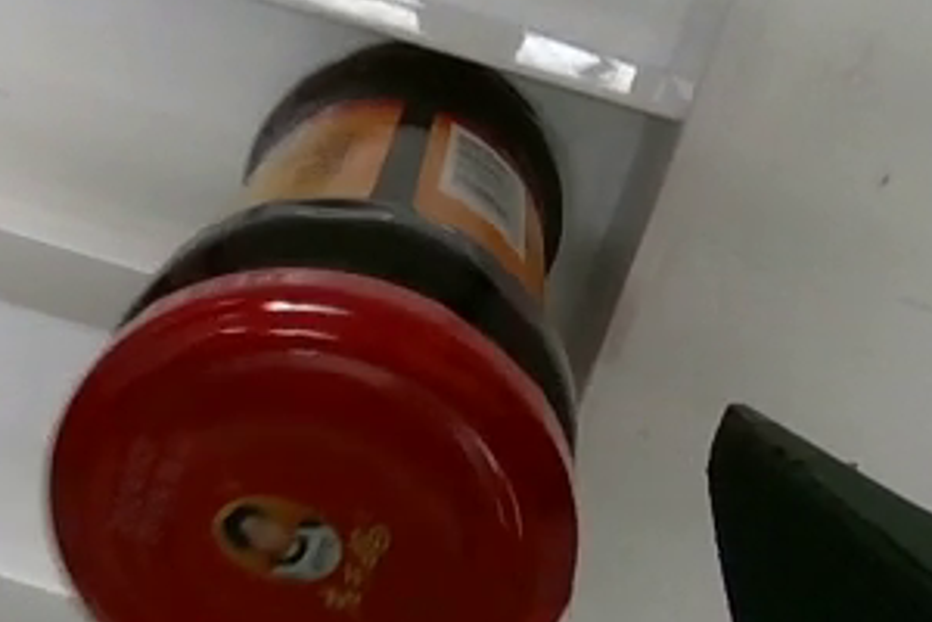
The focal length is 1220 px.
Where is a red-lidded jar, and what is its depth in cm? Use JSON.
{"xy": [315, 458], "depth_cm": 14.2}
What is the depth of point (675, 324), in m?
0.282
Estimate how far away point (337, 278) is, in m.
0.138
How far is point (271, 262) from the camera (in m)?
0.147
